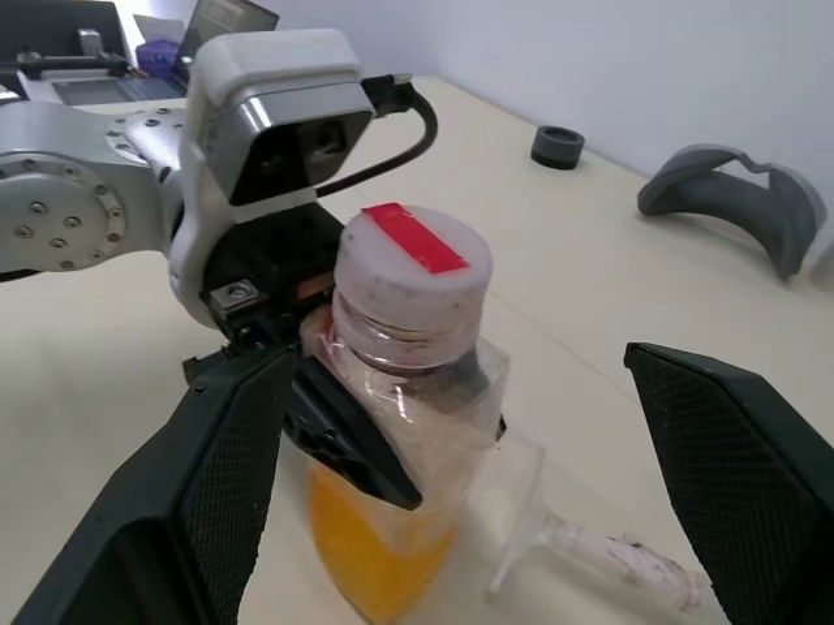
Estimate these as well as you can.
the white cap at <411, 267> est. width:
1.4 inches.
